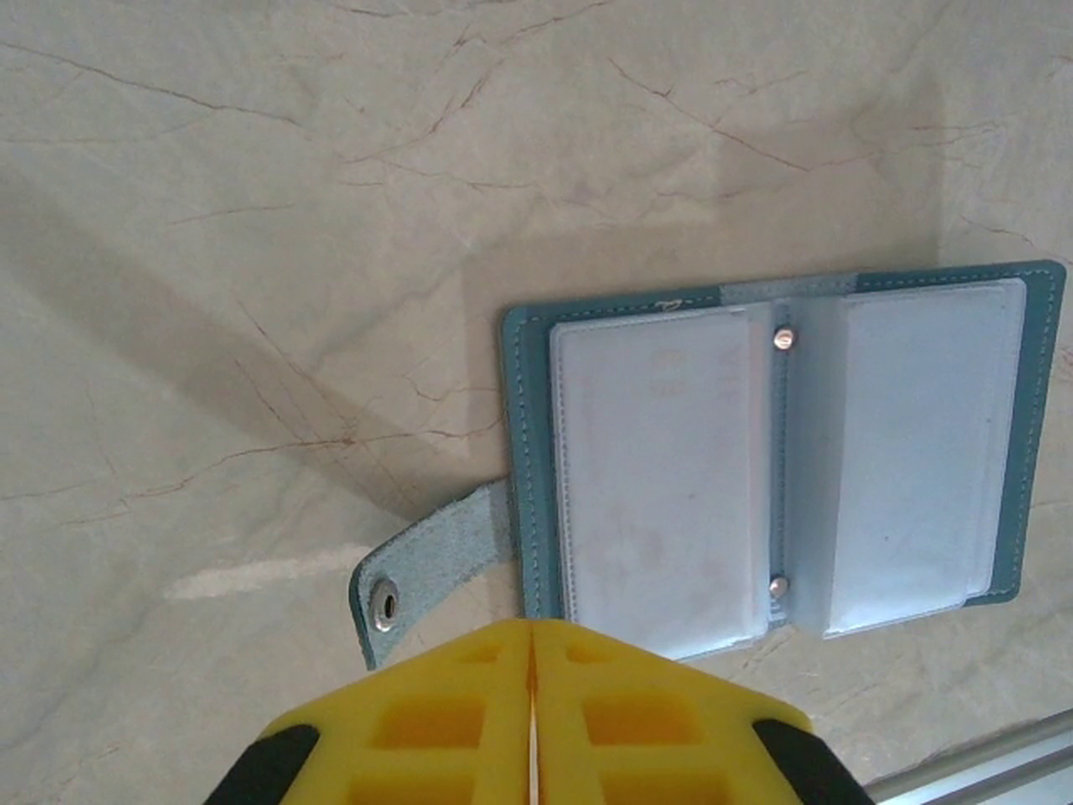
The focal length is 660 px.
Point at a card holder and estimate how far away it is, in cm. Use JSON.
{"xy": [706, 470], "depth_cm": 16.8}
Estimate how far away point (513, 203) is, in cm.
14.9
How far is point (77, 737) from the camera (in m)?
0.142
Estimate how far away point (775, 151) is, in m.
0.167
